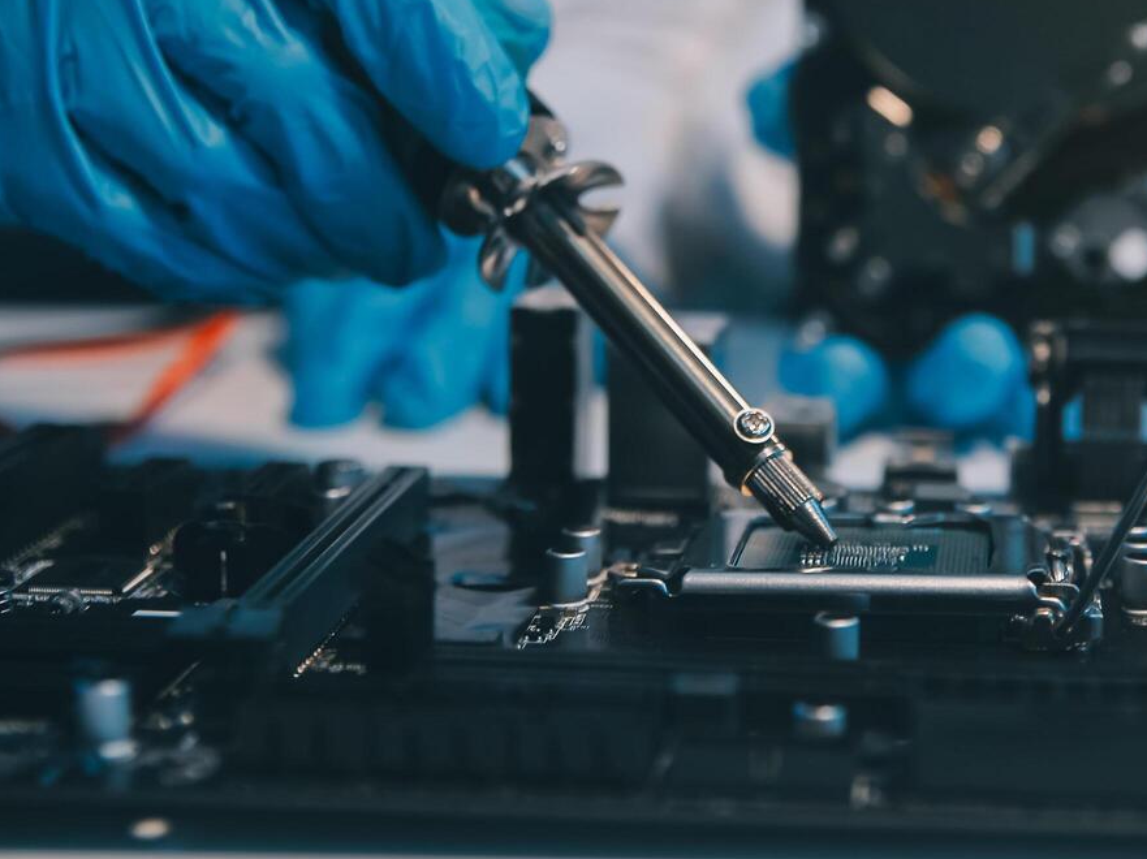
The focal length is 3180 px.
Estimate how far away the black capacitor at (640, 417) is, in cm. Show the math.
Opposite edges: (684, 313), (670, 508)
Actual size ≈ 3.4 cm
Apparent size = √((684 - 670)² + (508 - 313)²) = 196 px
Depth = focal length × actual size / apparent size = 3180 × 3.4 / 196 = 55.2 cm
